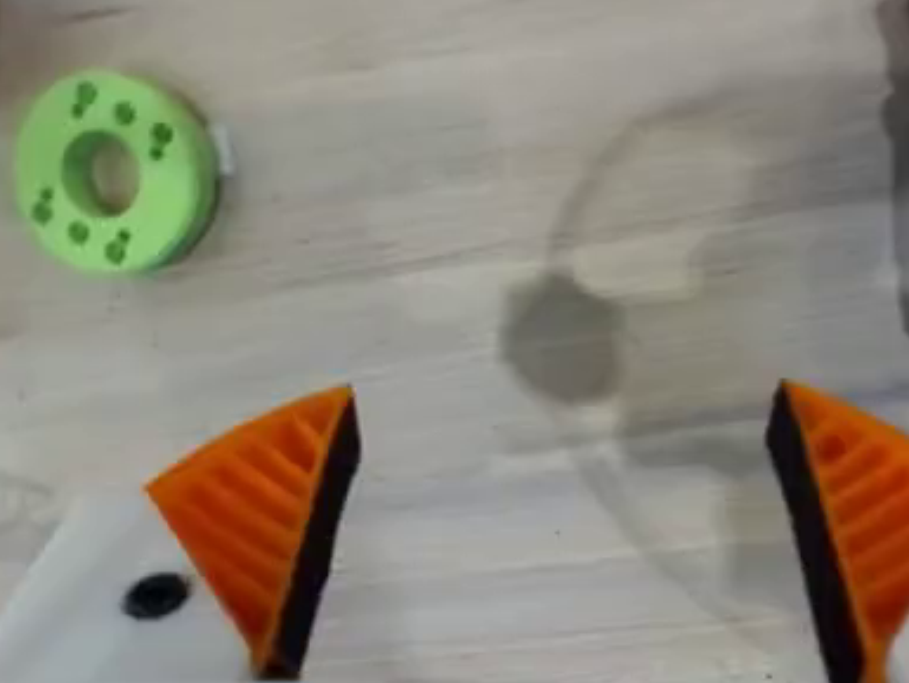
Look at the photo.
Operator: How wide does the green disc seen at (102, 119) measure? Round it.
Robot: 9 centimetres
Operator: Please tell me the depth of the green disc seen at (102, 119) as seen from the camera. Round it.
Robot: 38 centimetres
